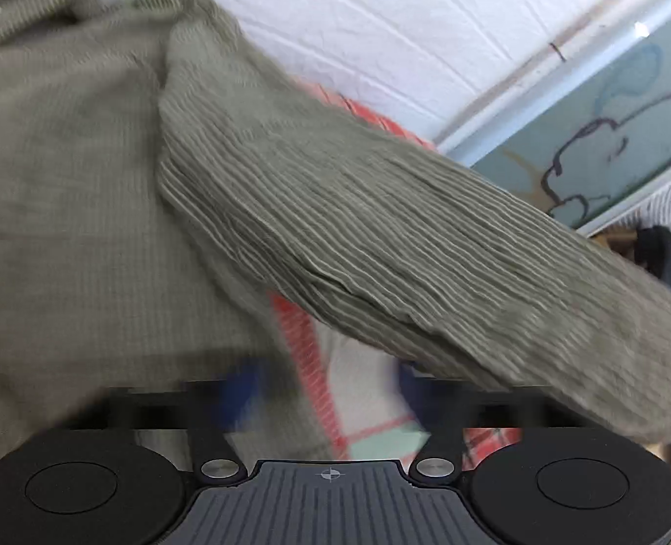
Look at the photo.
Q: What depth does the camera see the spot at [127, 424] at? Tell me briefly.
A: Looks like 68 mm.
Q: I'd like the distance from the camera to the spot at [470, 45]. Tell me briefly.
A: That's 410 mm.
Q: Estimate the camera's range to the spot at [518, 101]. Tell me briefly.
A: It's about 492 mm away.
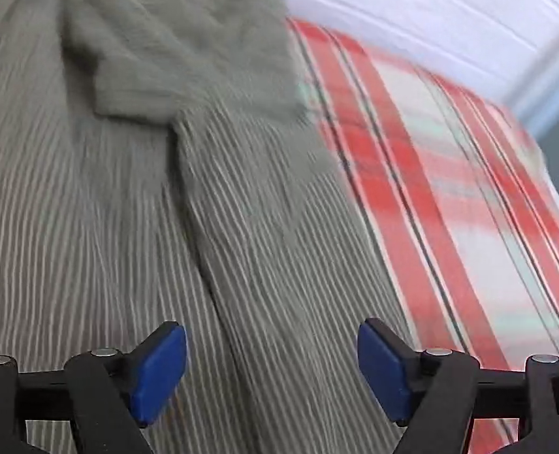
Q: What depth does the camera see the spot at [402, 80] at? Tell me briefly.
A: Looks like 507 mm.
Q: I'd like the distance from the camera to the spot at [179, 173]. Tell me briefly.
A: That's 252 mm.
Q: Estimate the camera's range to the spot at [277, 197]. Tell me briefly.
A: It's about 246 mm away.
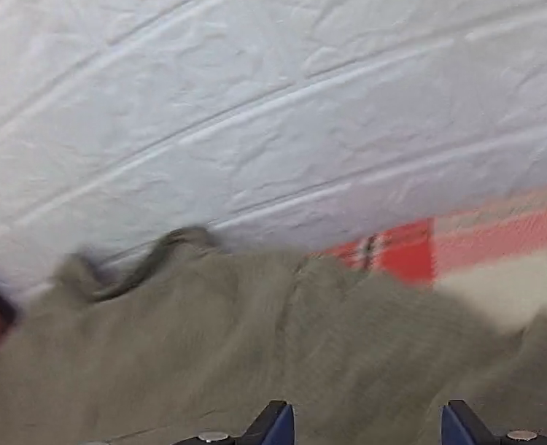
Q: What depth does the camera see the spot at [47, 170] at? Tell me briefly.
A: Looks like 392 mm.
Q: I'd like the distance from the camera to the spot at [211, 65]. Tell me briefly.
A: That's 306 mm.
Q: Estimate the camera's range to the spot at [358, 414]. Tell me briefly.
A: It's about 237 mm away.
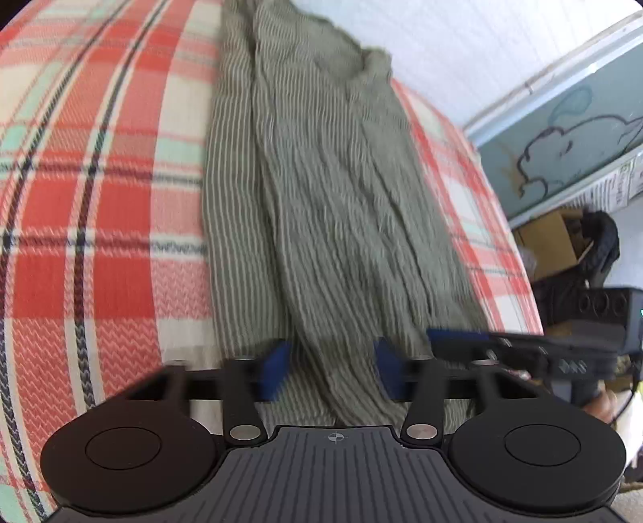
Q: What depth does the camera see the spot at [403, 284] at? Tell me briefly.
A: Looks like 234 mm.
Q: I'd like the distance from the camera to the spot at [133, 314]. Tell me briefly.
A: That's 129 mm.
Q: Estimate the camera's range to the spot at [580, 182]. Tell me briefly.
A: It's about 1077 mm away.
